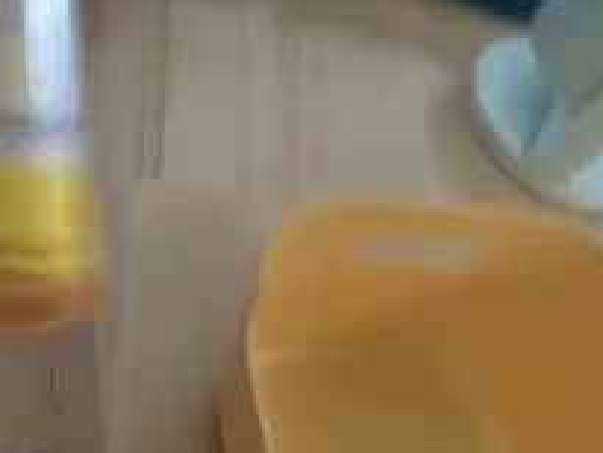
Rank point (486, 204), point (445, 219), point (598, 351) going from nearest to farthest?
point (445, 219)
point (598, 351)
point (486, 204)

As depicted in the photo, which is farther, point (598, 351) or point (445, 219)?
point (598, 351)

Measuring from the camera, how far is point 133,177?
0.374 meters

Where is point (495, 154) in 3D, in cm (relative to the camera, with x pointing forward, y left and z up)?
(47.4, -8.9, 3.2)

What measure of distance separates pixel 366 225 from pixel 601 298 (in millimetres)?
93

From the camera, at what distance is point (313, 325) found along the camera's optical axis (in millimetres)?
344

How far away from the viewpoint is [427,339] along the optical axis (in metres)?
0.371

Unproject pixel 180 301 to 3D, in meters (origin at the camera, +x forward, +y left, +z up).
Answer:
(0.350, 0.045, -0.028)

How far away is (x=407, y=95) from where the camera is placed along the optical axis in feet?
1.567

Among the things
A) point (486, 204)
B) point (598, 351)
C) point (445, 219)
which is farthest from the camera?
point (486, 204)

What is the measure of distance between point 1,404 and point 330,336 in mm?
123

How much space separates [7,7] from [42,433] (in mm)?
175

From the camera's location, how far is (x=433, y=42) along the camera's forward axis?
51.2 cm

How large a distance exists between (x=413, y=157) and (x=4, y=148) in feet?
1.051

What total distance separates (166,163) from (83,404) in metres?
0.117

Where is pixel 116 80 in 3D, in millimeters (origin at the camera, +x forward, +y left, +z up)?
(401, 79, 60)

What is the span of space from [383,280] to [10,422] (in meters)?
0.136

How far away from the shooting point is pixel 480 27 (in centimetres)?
53.6

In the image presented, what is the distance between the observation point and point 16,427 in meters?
0.293

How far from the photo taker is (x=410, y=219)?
315mm

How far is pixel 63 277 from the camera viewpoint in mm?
150

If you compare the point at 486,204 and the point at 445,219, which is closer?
the point at 445,219
